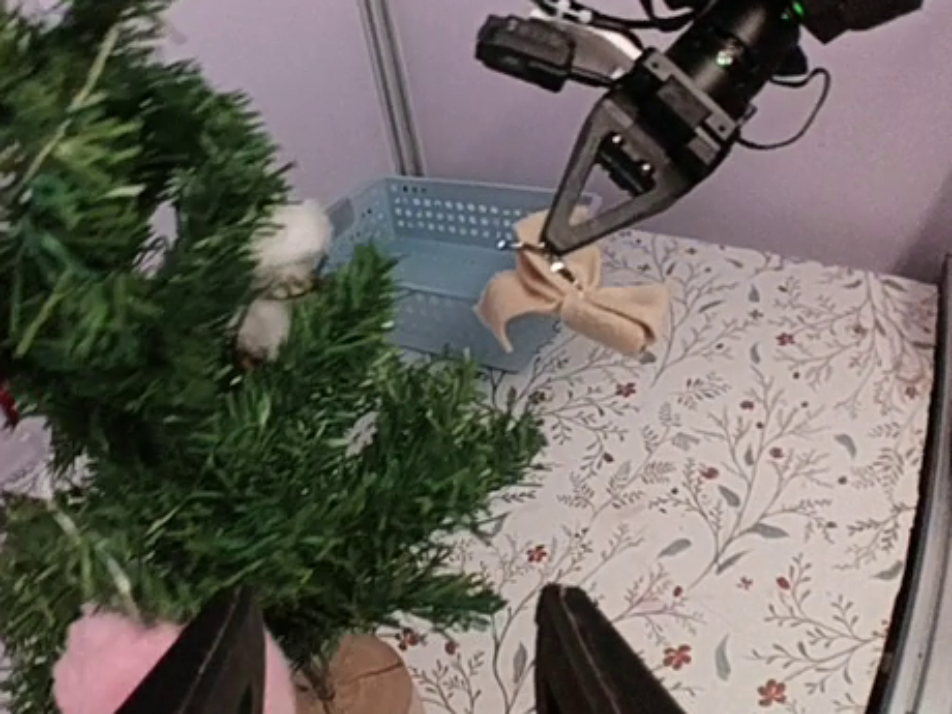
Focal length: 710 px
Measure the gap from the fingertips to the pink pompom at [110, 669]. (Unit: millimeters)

about 92 mm

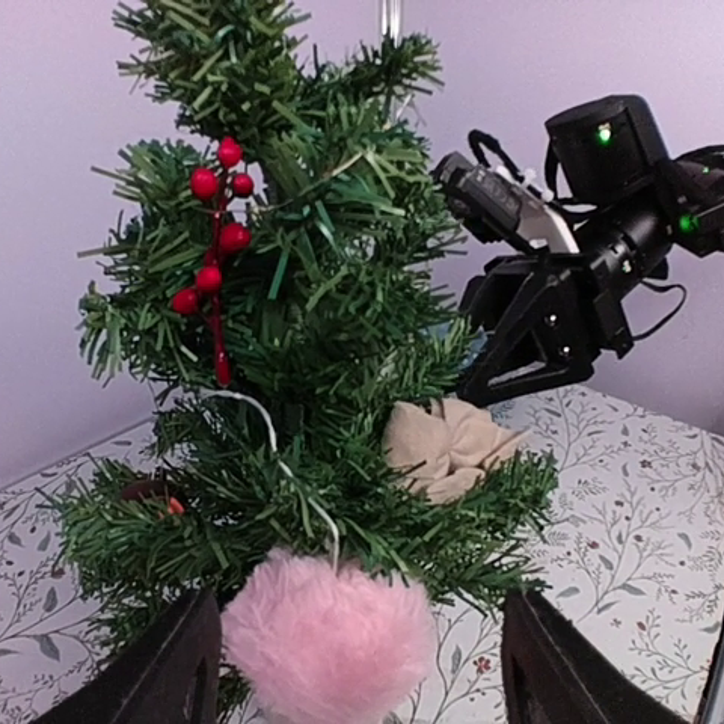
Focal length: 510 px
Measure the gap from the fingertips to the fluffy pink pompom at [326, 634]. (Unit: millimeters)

about 35 mm

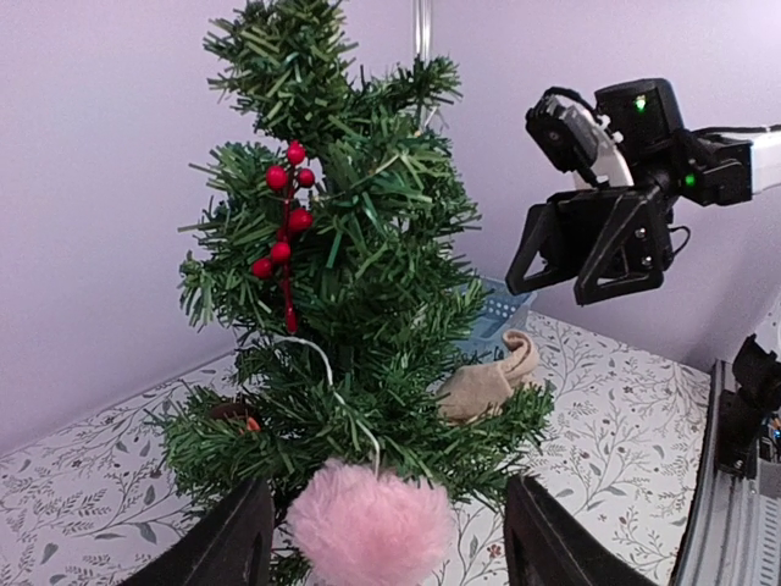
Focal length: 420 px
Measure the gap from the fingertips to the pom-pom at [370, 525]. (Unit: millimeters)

about 44 mm

